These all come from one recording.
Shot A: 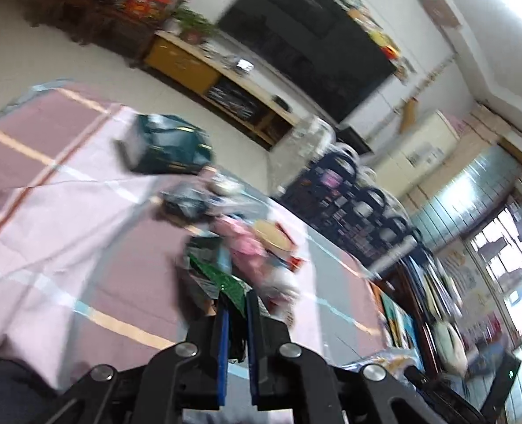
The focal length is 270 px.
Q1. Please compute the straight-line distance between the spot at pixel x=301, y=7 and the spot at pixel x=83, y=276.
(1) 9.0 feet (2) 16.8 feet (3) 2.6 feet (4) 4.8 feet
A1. 1

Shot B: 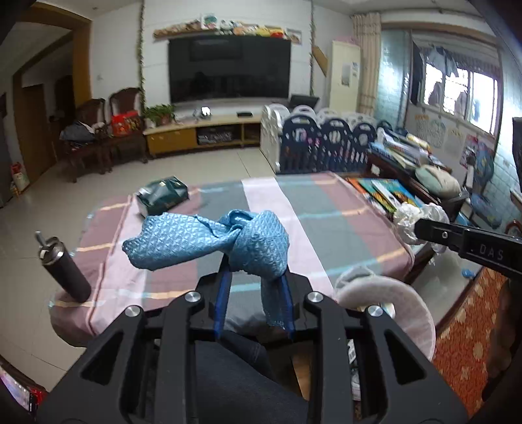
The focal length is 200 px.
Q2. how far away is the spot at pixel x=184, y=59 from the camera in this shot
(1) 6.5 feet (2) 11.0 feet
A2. 1

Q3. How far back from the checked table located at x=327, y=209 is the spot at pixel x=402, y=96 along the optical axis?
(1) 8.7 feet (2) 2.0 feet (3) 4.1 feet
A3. 3

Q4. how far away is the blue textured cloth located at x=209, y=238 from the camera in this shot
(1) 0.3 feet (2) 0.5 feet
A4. 1

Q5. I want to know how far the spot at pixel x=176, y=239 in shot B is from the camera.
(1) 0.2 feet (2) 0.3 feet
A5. 2

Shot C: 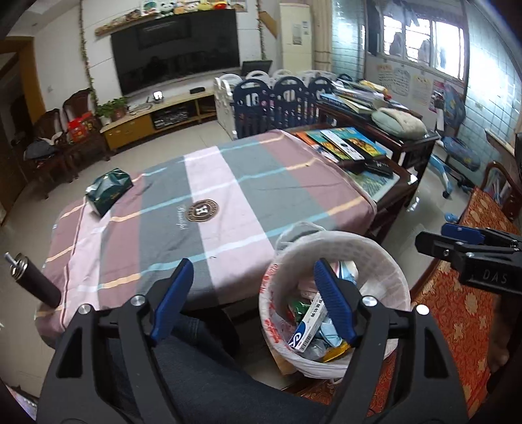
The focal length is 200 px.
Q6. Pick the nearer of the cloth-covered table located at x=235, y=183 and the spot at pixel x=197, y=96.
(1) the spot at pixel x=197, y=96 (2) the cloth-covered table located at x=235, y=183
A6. 2

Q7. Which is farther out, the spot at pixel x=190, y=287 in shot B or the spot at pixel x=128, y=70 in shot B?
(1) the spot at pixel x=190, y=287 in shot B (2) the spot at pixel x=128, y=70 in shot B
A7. 2

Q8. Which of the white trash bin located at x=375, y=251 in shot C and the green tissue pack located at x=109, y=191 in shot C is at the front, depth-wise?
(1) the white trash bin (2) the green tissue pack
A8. 1

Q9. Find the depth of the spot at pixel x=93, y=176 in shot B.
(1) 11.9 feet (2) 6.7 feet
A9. 2

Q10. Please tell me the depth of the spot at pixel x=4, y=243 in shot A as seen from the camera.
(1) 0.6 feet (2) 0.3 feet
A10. 1

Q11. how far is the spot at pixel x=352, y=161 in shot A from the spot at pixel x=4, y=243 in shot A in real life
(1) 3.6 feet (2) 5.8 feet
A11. 2

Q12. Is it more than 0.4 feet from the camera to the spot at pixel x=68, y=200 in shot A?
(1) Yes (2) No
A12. 1

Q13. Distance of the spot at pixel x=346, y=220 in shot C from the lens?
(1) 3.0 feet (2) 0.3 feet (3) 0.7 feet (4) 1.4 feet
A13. 4

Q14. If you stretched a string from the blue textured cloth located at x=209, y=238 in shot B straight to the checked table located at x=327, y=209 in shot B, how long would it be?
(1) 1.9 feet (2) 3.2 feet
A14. 1

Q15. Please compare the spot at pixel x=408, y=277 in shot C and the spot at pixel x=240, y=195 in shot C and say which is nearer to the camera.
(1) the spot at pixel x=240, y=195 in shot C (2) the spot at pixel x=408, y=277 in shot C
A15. 1

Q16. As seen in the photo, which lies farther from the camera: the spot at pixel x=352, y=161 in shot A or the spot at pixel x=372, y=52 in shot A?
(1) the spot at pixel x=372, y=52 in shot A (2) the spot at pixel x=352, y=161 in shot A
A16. 1

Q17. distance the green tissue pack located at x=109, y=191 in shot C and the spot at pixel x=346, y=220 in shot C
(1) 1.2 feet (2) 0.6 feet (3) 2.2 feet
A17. 3

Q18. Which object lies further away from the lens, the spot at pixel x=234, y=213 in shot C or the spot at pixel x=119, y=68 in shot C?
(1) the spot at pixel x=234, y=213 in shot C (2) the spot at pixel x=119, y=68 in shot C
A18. 2

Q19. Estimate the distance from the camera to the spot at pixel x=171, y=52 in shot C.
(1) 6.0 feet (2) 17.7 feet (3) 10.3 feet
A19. 1

